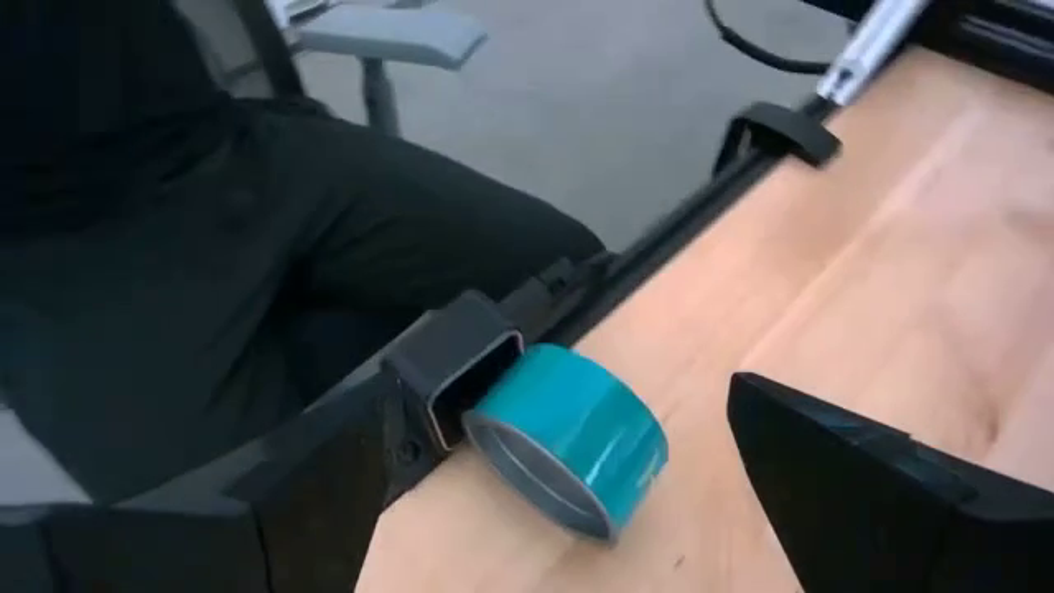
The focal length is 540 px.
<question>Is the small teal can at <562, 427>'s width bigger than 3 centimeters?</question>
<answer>Yep</answer>
